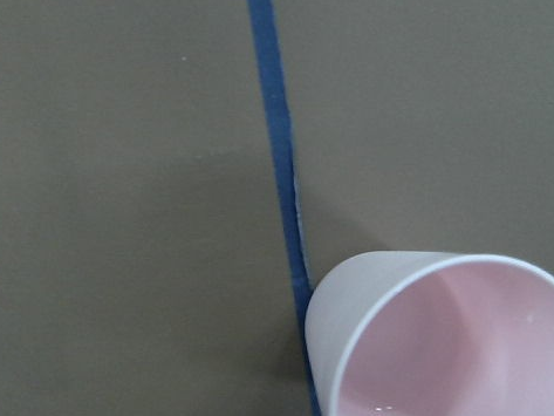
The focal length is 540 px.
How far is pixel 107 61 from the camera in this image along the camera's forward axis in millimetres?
207

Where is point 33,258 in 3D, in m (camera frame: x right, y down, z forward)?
(-0.090, 0.019, 0.207)

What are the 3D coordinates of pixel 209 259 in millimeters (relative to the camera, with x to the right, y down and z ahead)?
(-26, 20, 215)

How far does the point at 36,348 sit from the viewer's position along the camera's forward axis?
208 millimetres

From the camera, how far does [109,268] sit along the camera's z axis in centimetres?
21.0

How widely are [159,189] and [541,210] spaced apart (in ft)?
0.528

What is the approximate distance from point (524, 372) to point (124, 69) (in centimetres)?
18.8

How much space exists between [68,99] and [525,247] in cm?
19.5

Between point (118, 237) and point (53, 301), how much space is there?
0.033 meters

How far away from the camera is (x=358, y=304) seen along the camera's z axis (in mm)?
170

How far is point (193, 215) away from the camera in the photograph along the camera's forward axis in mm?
213

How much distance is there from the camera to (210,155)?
0.213 metres

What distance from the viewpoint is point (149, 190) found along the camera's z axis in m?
0.211

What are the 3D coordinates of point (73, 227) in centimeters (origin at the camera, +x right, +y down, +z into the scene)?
(-7.6, 0.7, 20.8)

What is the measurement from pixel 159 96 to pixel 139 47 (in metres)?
0.020

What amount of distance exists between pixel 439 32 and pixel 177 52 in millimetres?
108

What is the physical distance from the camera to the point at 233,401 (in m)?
0.218

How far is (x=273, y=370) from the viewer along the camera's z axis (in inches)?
8.65
